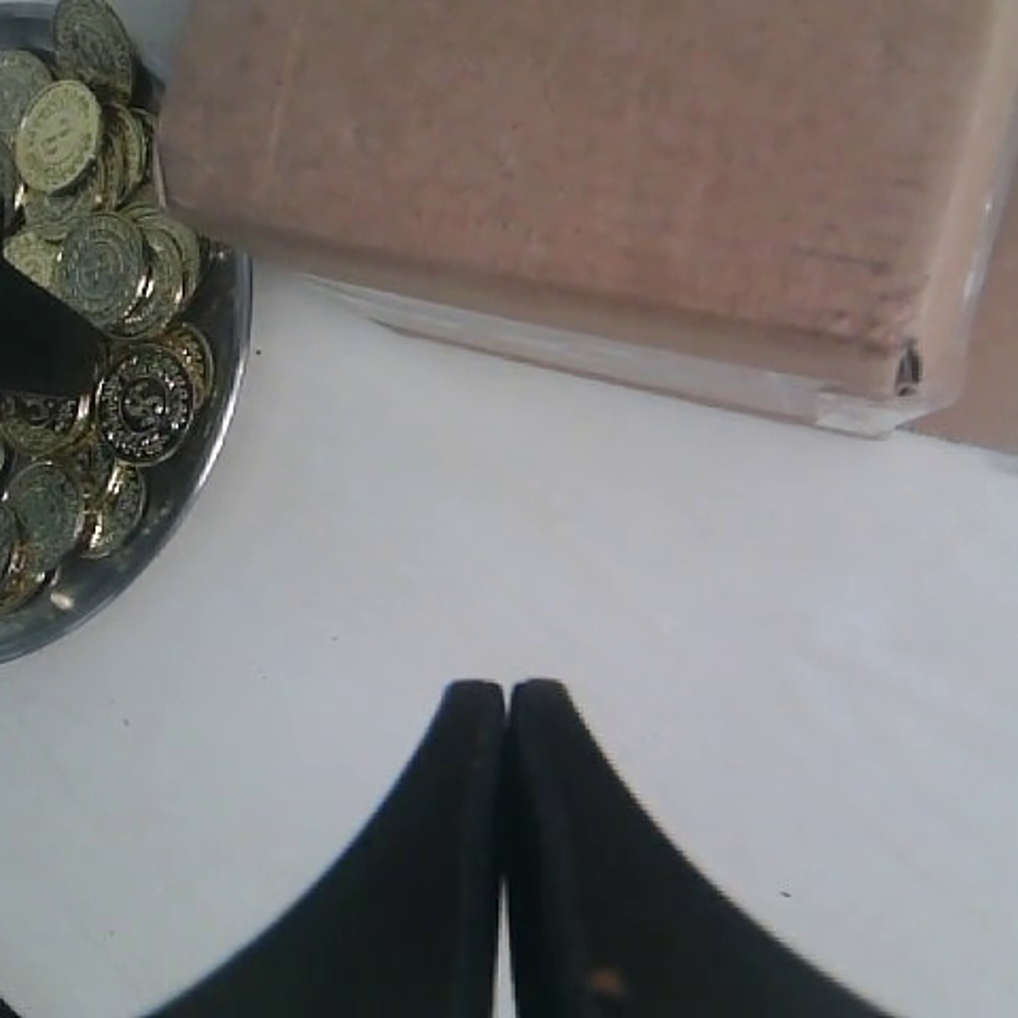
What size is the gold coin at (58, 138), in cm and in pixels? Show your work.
Actual size ~ 3.4 cm
Edges: (34, 188), (85, 86)
Size in the image = sqrt((85 - 34)**2 + (188 - 86)**2) = 114 px
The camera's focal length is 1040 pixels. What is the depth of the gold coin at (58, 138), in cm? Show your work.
Distance = focal length * actual size / size in the image = 1040 * 3.4 / 114 = 31.0 cm
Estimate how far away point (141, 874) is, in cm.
28.8
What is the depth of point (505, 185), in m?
0.163
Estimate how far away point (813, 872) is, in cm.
23.5
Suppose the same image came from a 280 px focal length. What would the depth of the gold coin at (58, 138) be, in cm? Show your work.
Distance = focal length * actual size / size in the image = 280 * 3.4 / 114 = 8.4 cm
